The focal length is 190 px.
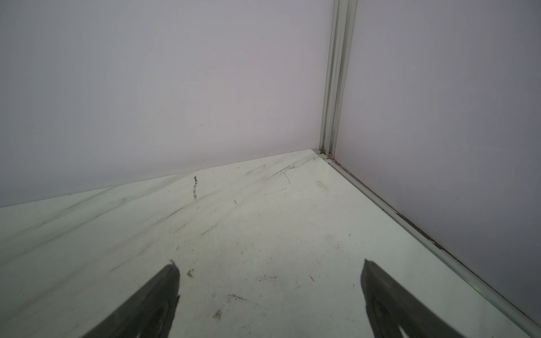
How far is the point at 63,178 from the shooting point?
35.1 centimetres

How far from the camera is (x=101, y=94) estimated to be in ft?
1.05

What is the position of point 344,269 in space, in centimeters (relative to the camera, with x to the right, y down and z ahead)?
(8.8, 11.4, 21.7)

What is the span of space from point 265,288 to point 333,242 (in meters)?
0.10

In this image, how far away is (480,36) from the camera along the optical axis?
0.701ft

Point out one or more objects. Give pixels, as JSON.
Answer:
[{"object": "metal rail", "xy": [410, 222]}]

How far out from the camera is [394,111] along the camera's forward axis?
12.77 inches

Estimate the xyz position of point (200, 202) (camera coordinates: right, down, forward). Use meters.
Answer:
(-0.111, 0.061, 0.318)

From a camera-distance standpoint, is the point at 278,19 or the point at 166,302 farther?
the point at 278,19

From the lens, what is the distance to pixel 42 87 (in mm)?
294

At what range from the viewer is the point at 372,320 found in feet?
0.27

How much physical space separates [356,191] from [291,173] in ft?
0.40

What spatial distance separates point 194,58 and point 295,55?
0.20m

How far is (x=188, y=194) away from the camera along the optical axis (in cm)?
33.6

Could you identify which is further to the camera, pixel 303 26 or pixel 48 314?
pixel 303 26

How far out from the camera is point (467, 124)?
238 mm

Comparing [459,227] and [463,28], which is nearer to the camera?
[463,28]

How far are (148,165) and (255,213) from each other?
255 mm
